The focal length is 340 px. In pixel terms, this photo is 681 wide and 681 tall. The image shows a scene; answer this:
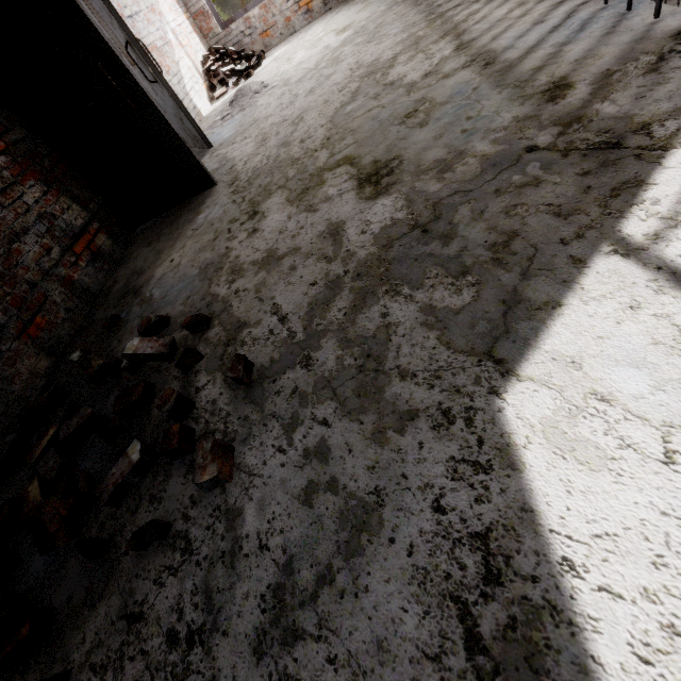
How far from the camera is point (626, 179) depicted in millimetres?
1391

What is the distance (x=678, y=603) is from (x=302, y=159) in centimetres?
334

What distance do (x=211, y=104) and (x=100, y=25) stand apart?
279 cm

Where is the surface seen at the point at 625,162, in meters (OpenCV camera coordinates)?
(1.21, -0.76, 1.44)

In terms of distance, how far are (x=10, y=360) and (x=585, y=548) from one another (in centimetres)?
349

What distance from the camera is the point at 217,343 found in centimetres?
197

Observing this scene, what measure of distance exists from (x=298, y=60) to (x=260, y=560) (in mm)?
6982

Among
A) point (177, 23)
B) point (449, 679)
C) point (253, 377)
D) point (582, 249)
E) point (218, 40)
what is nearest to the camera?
point (449, 679)

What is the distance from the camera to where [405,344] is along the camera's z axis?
1.39 meters

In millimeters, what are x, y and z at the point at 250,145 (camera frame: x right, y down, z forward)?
(-1052, -2285, 3984)

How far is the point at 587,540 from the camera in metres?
0.83

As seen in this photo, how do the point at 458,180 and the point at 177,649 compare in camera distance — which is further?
the point at 458,180

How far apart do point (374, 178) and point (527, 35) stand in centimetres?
166

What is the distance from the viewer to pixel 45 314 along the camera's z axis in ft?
9.28

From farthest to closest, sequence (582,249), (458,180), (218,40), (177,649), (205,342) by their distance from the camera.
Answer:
(218,40), (205,342), (458,180), (582,249), (177,649)

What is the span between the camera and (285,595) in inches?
41.2

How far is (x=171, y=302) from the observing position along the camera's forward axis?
8.28 ft

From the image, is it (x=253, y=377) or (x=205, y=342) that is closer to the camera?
(x=253, y=377)

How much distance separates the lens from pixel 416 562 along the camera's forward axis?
0.95 m

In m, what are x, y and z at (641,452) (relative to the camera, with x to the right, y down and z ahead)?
(0.77, 0.29, 0.88)

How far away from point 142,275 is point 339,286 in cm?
226

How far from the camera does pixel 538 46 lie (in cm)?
235

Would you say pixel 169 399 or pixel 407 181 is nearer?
pixel 169 399
